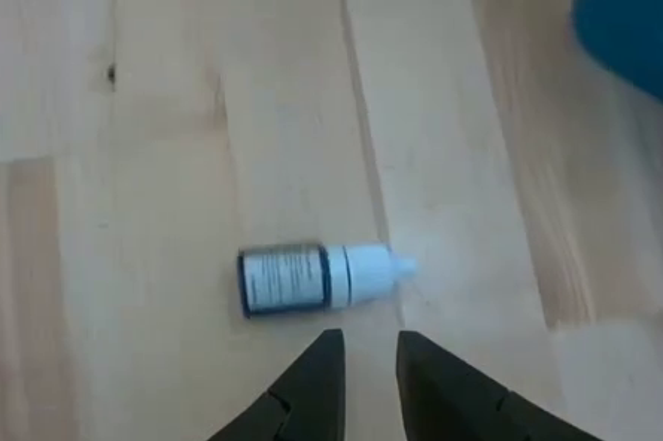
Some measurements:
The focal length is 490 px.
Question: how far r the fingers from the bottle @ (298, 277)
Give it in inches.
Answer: 1.3 in

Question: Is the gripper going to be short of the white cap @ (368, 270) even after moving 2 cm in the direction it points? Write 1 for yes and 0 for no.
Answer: 1

